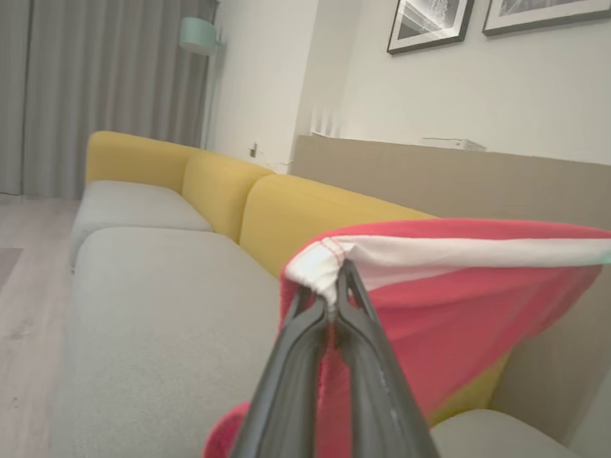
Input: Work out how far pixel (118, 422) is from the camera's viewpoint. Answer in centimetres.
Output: approximately 44 cm
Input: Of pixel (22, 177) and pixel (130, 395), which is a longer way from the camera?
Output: pixel (22, 177)
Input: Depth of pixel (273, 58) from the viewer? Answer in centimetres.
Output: approximately 205 cm
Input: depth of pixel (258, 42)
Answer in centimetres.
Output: approximately 228 cm
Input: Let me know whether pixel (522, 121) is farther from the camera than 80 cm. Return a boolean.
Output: true
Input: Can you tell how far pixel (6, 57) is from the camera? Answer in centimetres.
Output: approximately 251 cm
